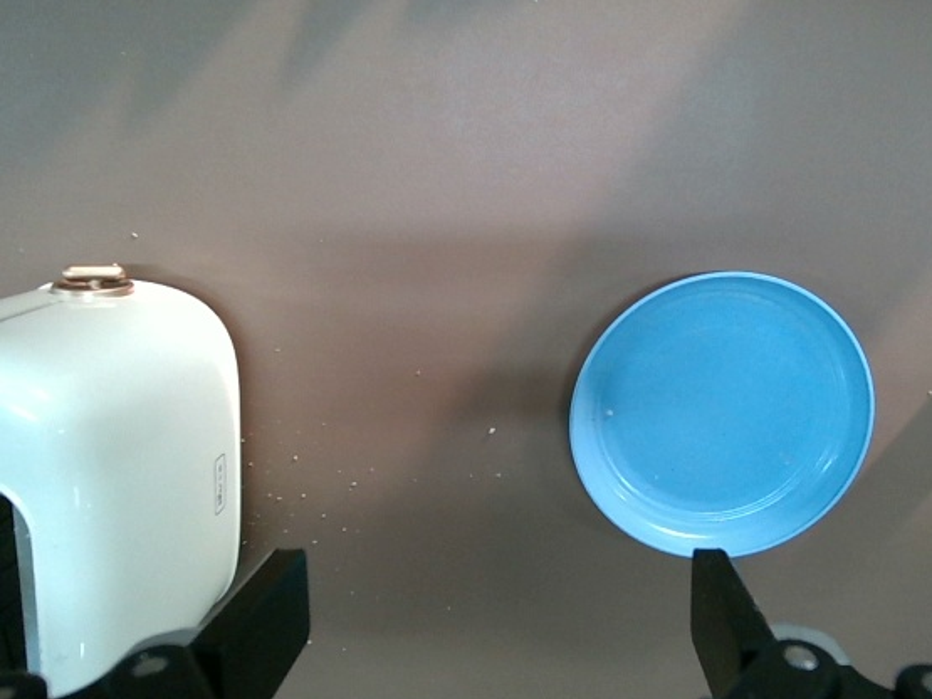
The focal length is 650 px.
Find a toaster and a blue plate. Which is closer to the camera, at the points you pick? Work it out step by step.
Toaster: at (118, 363), depth ≈ 30.7 cm
Blue plate: at (722, 405), depth ≈ 44.2 cm
Compare the depths: 30.7 < 44.2
Answer: toaster
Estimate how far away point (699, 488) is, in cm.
45.5
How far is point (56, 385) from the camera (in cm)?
27.3
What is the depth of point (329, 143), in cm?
39.9
